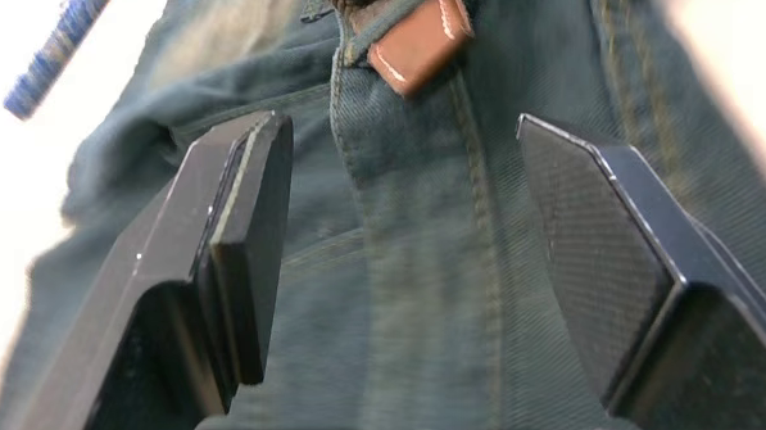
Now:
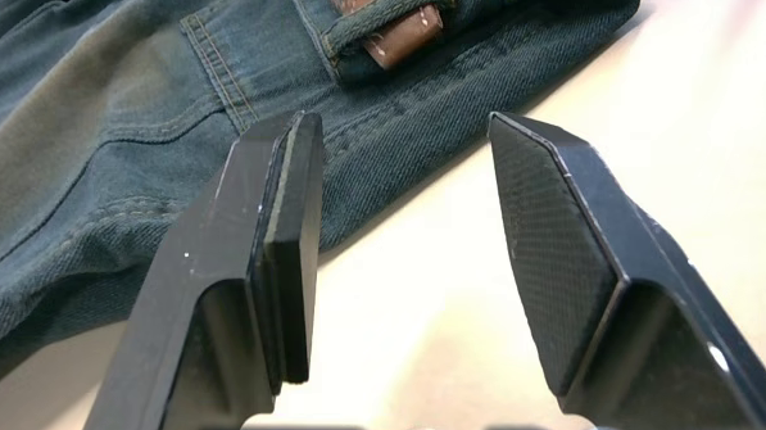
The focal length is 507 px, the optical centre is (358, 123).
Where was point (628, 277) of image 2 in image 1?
on the gripper
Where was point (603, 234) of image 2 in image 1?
on the gripper
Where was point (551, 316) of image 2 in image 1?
on the gripper
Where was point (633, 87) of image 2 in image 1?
out of view
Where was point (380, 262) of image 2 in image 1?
hidden
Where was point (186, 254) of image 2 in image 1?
on the gripper
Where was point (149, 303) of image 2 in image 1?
on the gripper
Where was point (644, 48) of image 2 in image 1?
out of view
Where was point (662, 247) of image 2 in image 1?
on the gripper
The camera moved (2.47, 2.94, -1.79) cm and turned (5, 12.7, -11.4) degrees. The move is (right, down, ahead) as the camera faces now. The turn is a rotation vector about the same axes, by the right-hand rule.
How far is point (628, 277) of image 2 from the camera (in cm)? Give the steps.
In image 1: it moves with the camera, so can't triangulate
Depth by eye ≈ 5.6 cm
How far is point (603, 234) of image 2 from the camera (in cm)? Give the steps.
In image 1: it moves with the camera, so can't triangulate
Depth by eye ≈ 6.0 cm
